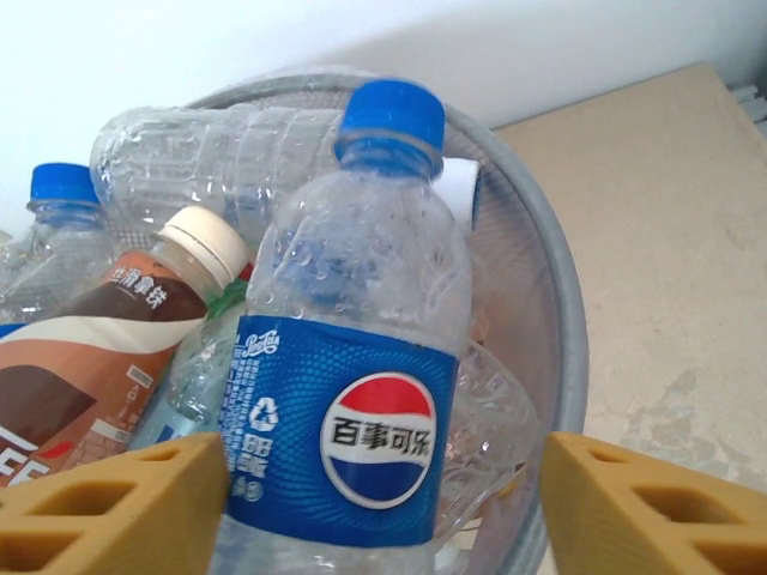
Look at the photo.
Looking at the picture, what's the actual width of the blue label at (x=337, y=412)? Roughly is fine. 5 cm
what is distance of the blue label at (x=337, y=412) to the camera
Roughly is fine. 9 cm
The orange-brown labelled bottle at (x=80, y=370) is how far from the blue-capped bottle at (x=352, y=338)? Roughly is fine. 10 cm
